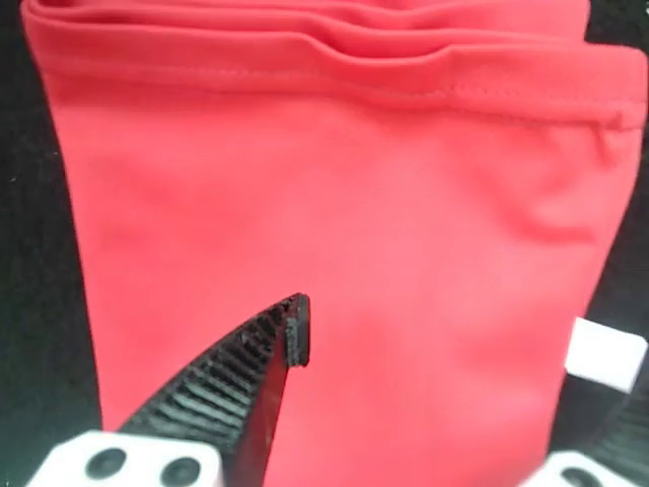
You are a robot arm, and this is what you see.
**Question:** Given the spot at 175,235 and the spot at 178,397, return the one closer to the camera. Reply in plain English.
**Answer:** I'd say the spot at 178,397.

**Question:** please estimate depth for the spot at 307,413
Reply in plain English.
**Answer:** Approximately 18.3 cm.

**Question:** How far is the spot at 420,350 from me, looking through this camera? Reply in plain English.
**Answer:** Its depth is about 17.6 cm.

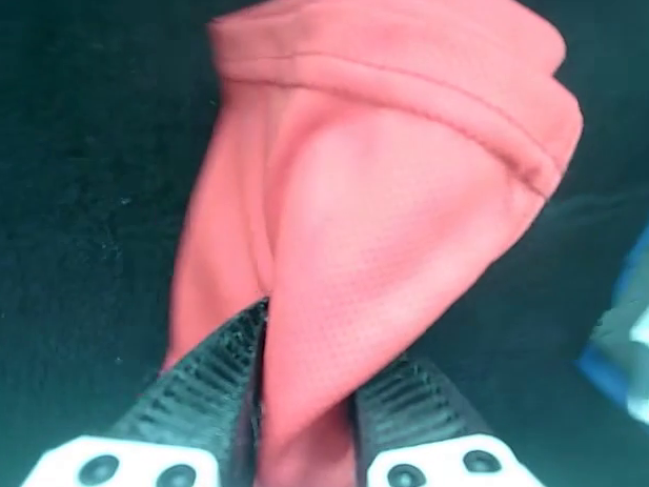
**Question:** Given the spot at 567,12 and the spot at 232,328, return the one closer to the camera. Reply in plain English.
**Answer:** I'd say the spot at 232,328.

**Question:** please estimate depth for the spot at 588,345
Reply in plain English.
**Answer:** Approximately 20.3 cm.

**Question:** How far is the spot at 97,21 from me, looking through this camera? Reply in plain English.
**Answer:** Its depth is about 21.3 cm.

